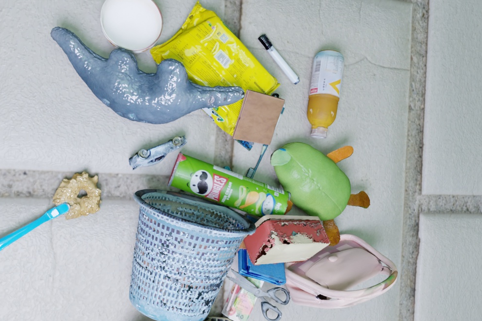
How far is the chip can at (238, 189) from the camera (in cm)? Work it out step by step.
Edge pixels: (173, 167), (291, 208)
Real size parallel to the image plane ≈ 24.6 cm
Apparent size = sqrt((291 - 173)^2 + (208 - 167)^2) = 125 px
Focal length ≈ 450 px
Depth = focal length * real size / apparent size = 450 * 24.6 / 125 = 88.6 cm
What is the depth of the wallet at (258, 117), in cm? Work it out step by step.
Edge pixels: (266, 94), (252, 142)
Real size parallel to the image plane ≈ 10.1 cm
Apparent size = sqrt((266 - 252)^2 + (142 - 94)^2) = 50 px
Depth = focal length * real size / apparent size = 450 * 10.1 / 50 = 90.9 cm
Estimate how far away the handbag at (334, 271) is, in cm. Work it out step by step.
Edge pixels: (285, 270), (397, 271)
Real size parallel to the image plane ≈ 22.7 cm
Apparent size = sqrt((397 - 285)^2 + (271 - 270)^2) = 112 px
Depth = focal length * real size / apparent size = 450 * 22.7 / 112 = 91.2 cm
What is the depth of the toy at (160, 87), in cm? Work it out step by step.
Edge pixels: (50, 36), (244, 92)
Real size parallel to the image plane ≈ 37.0 cm
Apparent size = sqrt((244 - 50)^2 + (92 - 36)^2) = 202 px
Depth = focal length * real size / apparent size = 450 * 37.0 / 202 = 82.4 cm
